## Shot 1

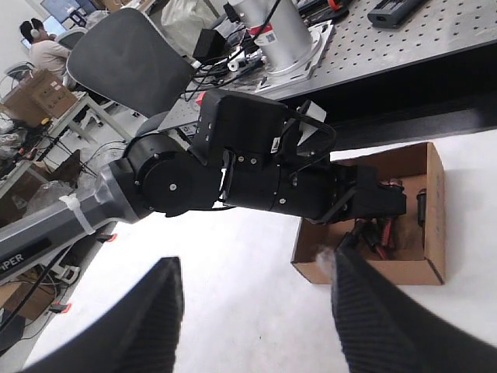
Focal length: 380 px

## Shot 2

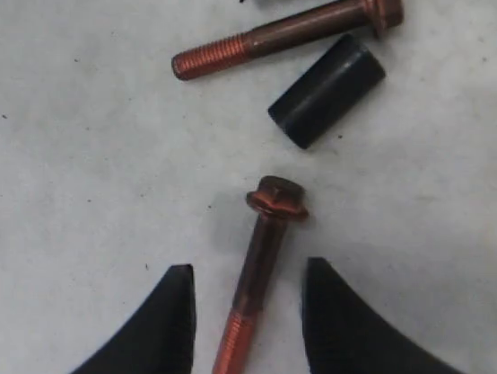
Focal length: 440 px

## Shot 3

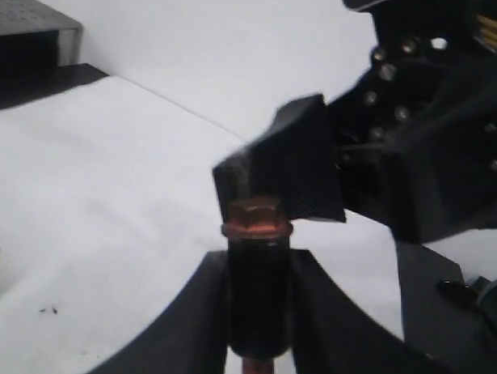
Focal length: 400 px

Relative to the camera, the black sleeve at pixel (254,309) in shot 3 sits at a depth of 0.4 ft.
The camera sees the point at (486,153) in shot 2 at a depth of 0.4 ft.
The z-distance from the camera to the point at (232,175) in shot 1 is 1.1 ft.
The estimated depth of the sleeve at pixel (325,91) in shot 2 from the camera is 0.4 ft.
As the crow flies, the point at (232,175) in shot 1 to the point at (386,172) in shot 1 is 0.7 ft.
